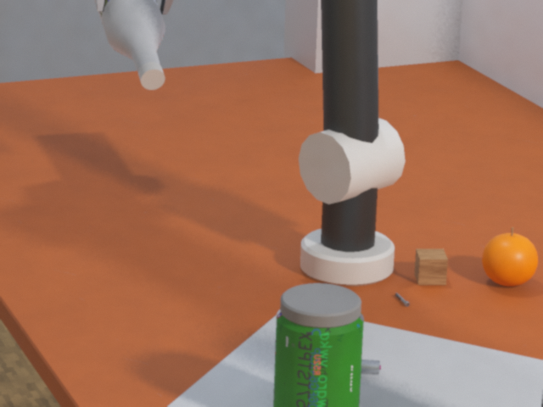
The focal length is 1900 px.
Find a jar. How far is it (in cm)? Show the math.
Position in the image: (318, 347)
Endpoints: (276, 344), (361, 347)
Size in the image = √((361 - 276)² + (347 - 344)²) = 85 px
Physical size ≈ 8.2 cm
Depth = focal length × physical size / size in the image = 1900 × 8.2 / 85 = 183.3 cm
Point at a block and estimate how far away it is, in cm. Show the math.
Position in the image: (431, 266)
Endpoints: (431, 248), (431, 284)
Size in the image = 284 - 248 = 36 px
Physical size ≈ 4.3 cm
Depth = focal length × physical size / size in the image = 1900 × 4.3 / 36 = 226.9 cm
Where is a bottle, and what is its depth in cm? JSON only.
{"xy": [137, 36], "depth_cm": 237.3}
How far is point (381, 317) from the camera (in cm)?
213.1
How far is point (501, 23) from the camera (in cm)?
297.6
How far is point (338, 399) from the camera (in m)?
1.824
